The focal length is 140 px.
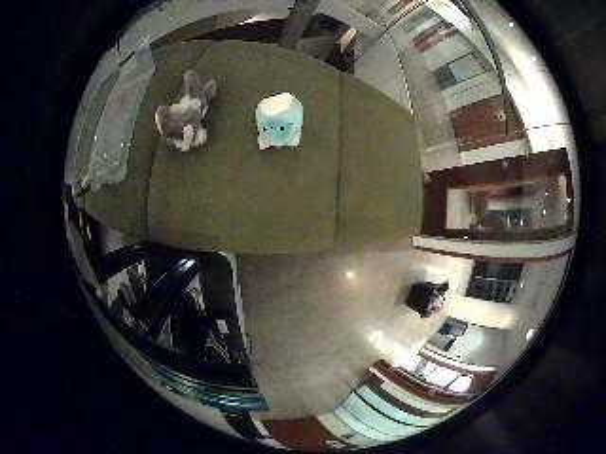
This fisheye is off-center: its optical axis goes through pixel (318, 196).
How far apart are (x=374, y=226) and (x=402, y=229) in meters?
0.20

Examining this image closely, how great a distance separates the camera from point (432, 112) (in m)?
1.54

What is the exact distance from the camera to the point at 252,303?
25.67 inches

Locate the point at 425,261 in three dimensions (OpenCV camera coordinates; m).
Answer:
(1.374, 0.932, 1.488)

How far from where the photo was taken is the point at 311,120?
1.377ft

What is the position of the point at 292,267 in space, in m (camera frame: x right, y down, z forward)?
(-0.177, 0.465, 0.795)

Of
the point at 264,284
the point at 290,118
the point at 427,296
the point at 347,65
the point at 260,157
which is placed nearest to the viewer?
the point at 290,118

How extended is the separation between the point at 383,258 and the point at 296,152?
3.980 feet

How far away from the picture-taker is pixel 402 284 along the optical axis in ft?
4.09

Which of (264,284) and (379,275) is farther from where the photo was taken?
(379,275)

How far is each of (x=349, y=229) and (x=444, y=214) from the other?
1472mm

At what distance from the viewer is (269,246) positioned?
34.0 cm

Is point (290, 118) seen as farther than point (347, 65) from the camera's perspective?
No

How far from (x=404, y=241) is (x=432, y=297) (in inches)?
29.62

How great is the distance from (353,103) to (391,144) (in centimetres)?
25.0

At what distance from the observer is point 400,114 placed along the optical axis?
672mm

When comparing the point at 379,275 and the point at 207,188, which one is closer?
the point at 207,188

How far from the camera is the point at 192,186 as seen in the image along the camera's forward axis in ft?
0.86

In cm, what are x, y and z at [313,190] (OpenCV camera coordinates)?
(-2.3, -0.5, 40.4)

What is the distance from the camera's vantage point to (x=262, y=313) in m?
0.66

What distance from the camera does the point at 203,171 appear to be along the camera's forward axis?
10.85 inches

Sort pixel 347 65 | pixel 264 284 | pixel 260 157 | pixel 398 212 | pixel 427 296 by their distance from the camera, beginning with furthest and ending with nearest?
pixel 347 65 > pixel 427 296 > pixel 264 284 > pixel 398 212 > pixel 260 157

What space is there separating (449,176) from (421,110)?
3.796ft
